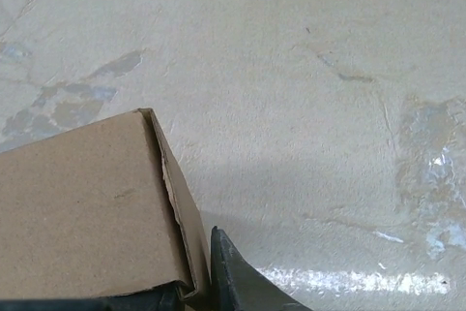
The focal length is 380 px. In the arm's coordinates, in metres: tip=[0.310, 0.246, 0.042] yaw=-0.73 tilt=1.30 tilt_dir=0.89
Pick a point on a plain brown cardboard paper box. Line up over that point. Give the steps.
Plain brown cardboard paper box: at (85, 211)
Going straight down, the gripper lands at: (198, 238)
Error right in the picture ≈ -0.016 m
Error up in the picture ≈ -0.010 m (as if seen from straight overhead; perspective puts the point's pixel above the landing spot)
Picture right, in the arm's axes = (cos(yaw), sin(yaw)) = (cos(-0.73), sin(-0.73)) = (0.745, -0.667)
Picture up, in the arm's axes = (-sin(yaw), cos(yaw)) = (0.667, 0.745)
Move = error right * picture right + error up * picture up = -0.016 * (0.745, -0.667) + (-0.010) * (0.667, 0.745) = (-0.019, 0.003) m
New position = tip + move = (0.310, 0.246) + (-0.019, 0.003) = (0.291, 0.249) m
Length of the move = sqrt((-0.019)^2 + 0.003^2) = 0.019 m
Lined up before moving (within 0.02 m)? 0.019 < 0.02, so yes
